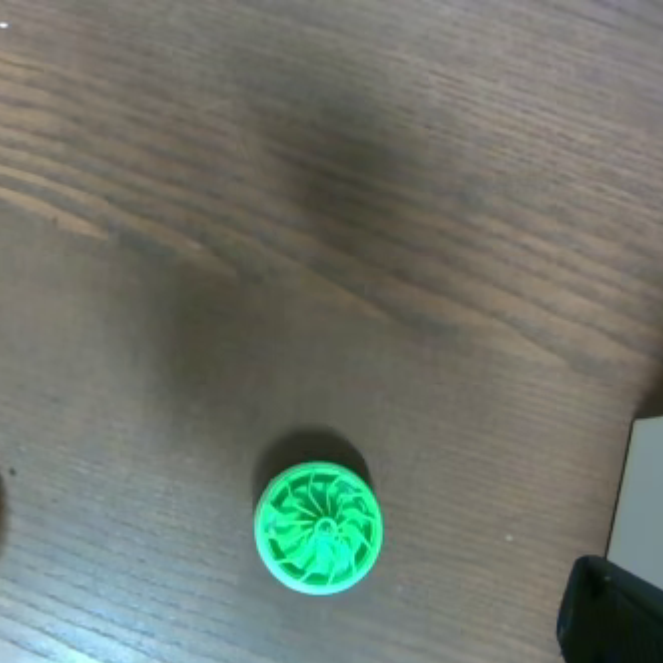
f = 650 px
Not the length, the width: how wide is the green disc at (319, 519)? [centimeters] 5.0 cm
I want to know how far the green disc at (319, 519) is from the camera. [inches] 10.1 in
